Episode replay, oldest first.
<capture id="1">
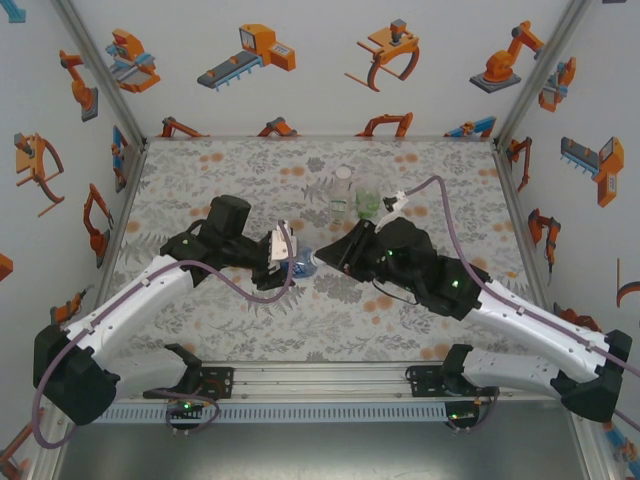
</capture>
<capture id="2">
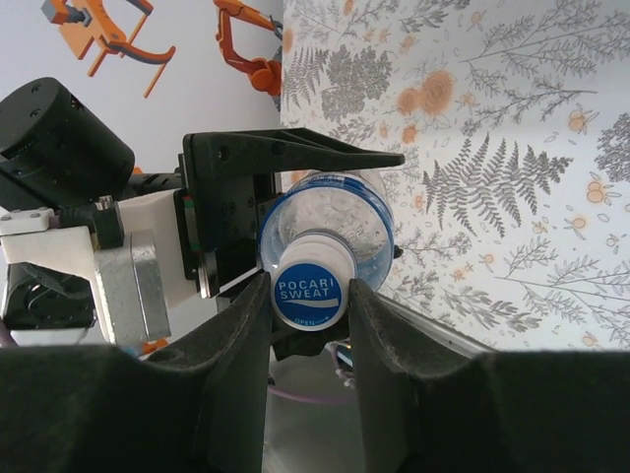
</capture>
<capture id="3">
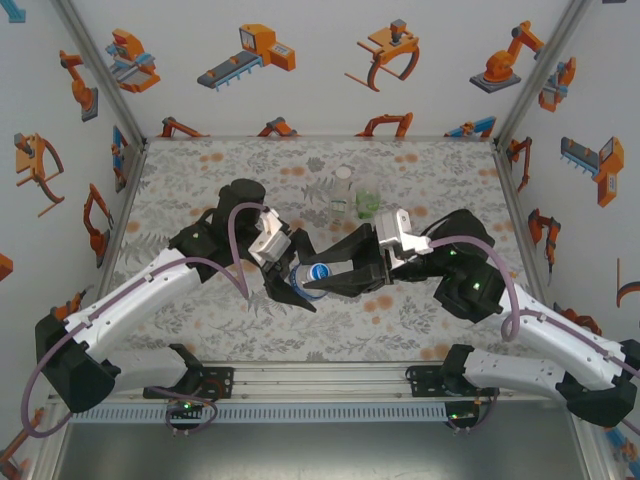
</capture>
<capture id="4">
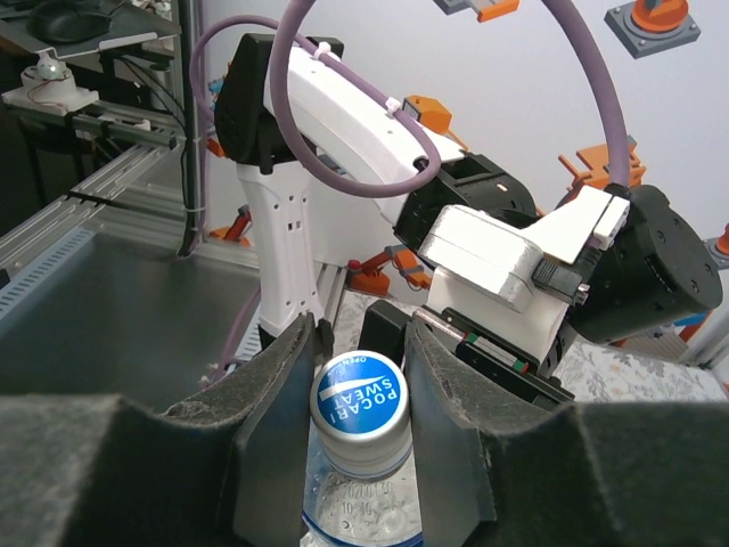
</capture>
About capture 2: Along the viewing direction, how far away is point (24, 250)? 14.3 centimetres
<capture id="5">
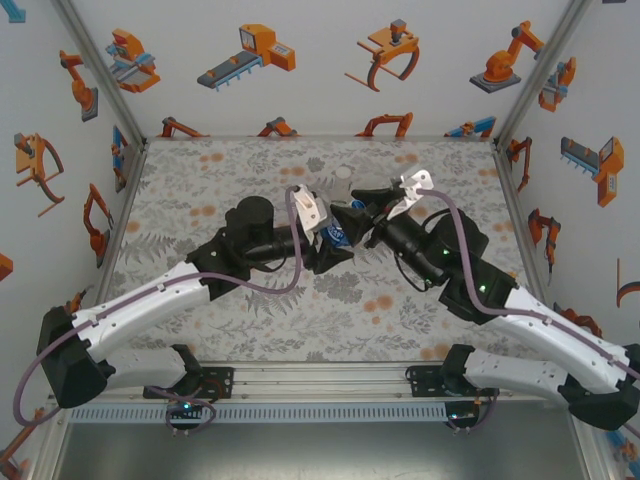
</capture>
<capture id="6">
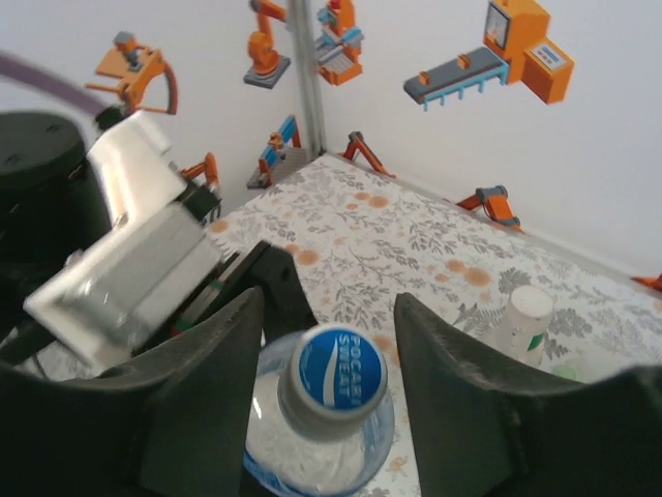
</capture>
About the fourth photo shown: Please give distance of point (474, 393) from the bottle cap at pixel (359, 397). 4.6 centimetres
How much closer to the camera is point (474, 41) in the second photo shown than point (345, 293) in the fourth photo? 44.7 centimetres
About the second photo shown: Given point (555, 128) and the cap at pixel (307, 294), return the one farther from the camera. point (555, 128)
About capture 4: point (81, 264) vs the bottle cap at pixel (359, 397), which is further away point (81, 264)
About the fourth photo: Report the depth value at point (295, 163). 44.4 centimetres
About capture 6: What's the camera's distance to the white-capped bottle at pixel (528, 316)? 37.2 centimetres
